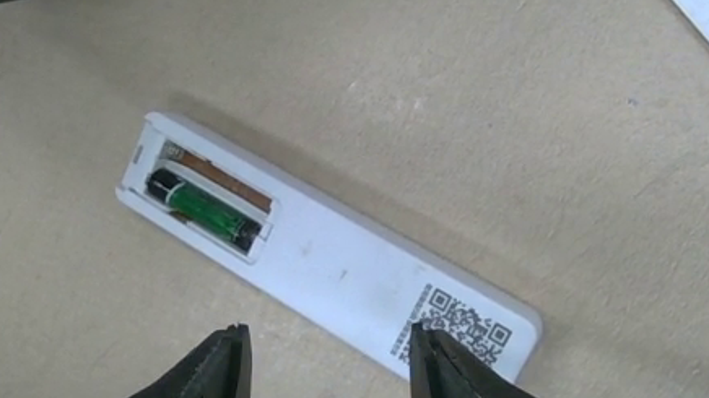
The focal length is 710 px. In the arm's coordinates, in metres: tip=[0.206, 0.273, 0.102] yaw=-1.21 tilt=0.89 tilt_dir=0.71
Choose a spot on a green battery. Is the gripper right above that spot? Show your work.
Green battery: at (171, 190)
Where the gripper would land: (420, 293)
Gap right in the image ≈ -0.088 m
Gap up in the image ≈ 0.031 m
Image right, in the arm's axes = (cos(yaw), sin(yaw)) = (cos(-1.21), sin(-1.21)) = (0.353, -0.936)
Image up, in the arm's axes = (-sin(yaw), cos(yaw)) = (0.936, 0.353)
Move = gap right * image right + gap up * image up = -0.088 * (0.353, -0.936) + 0.031 * (0.936, 0.353) = (-0.002, 0.093) m
New position = tip + move = (0.206, 0.273) + (-0.002, 0.093) = (0.204, 0.366) m
Distance to move = sqrt((-0.002)^2 + 0.093^2) = 0.093 m
Lined up (within 0.02 m)? 0.093 >= 0.02, so no
